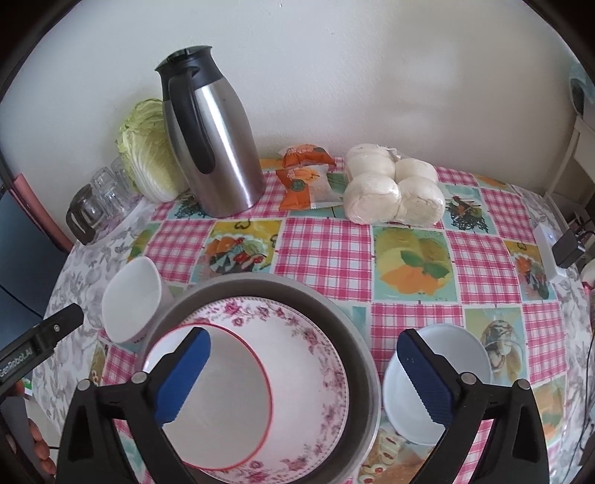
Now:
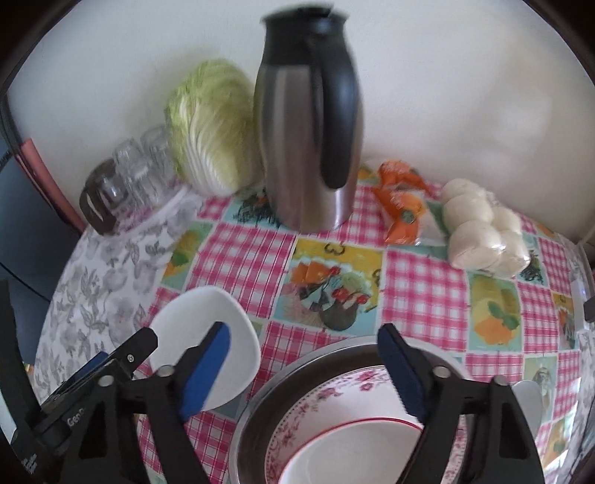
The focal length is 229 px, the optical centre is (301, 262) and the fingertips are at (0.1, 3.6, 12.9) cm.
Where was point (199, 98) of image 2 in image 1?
[133, 129]
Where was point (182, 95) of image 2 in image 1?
[123, 129]
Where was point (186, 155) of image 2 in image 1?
[134, 173]
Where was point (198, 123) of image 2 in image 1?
[136, 148]
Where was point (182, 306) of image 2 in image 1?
[120, 281]
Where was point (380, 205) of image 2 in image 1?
[282, 183]
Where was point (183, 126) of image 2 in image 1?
[127, 152]
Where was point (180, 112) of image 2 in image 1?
[124, 142]
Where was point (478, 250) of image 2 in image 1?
[365, 198]
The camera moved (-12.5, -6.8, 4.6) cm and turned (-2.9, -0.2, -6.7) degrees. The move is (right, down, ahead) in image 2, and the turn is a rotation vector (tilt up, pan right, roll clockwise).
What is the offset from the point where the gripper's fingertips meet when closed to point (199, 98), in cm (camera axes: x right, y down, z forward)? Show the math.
Same point in image 1: (133, 129)
Lens distortion: too large to triangulate
Depth ~ 18.5 cm
Right of the camera ~ -11.3 cm
Down from the camera ~ -18.1 cm
From the fingertips = (right, down, depth) - fingertips = (-11.3, -18.1, 18.5) - (0.1, 3.6, 12.9) = (-11.4, -21.7, 5.6) cm
If I closed now, would that point be between the fingertips? no
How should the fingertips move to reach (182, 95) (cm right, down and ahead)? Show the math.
Same point in image 1: (123, 129)
Lens distortion: too large to triangulate
Depth ~ 18.1 cm
Right of the camera ~ -13.6 cm
Down from the camera ~ -18.9 cm
From the fingertips = (right, down, depth) - fingertips = (-13.6, -18.9, 18.1) - (0.1, 3.6, 12.9) = (-13.7, -22.5, 5.2) cm
If I closed now, would that point be between the fingertips? no
